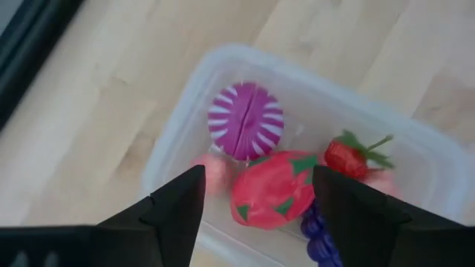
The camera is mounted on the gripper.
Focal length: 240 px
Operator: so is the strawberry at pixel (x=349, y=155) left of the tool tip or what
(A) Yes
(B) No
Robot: (B) No
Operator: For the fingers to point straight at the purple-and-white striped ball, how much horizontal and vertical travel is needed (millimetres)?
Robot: 7mm left, 16mm up
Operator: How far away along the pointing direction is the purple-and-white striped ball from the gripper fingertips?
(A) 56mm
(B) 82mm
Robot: (A) 56mm
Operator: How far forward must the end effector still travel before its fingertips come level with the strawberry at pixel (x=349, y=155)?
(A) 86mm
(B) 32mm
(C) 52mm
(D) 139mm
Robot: (C) 52mm
